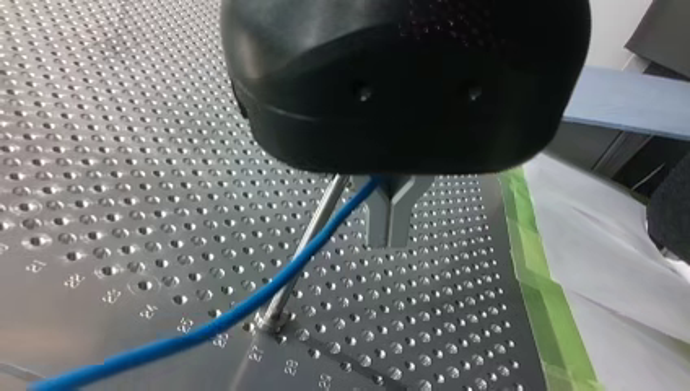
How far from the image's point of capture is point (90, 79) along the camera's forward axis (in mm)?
413

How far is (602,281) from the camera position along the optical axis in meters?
0.530

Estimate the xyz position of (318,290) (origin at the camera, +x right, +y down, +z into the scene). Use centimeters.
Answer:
(-2.1, 5.2, 32.4)

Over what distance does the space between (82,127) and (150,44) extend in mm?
194

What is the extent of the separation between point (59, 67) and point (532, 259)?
455 millimetres

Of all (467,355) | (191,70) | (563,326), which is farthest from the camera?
(191,70)

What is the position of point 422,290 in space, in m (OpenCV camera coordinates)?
(0.054, 0.060, 0.369)

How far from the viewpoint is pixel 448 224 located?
0.471 metres

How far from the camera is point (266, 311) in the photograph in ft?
0.932

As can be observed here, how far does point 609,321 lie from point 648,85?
0.824 metres

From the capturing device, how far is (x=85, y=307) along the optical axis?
0.243 metres

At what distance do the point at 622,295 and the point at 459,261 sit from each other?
8.55 inches

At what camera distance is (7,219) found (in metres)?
0.265

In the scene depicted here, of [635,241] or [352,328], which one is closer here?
[352,328]

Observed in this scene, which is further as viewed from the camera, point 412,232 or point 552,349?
point 412,232

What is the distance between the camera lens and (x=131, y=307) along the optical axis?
0.254 m

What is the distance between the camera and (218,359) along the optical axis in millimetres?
251

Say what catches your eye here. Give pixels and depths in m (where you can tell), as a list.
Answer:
- plain post (324, 209): 0.238 m
- cable (244, 310)
